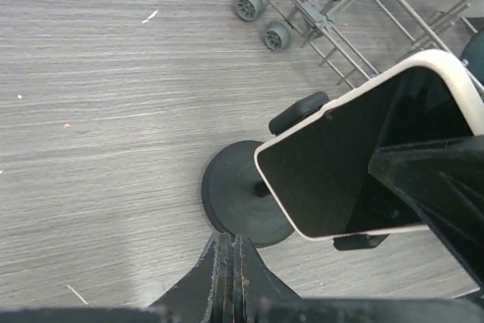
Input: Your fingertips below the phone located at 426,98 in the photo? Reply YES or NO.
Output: YES.
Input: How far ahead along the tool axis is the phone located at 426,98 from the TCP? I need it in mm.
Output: 41
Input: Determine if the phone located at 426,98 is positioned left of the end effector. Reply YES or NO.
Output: NO.
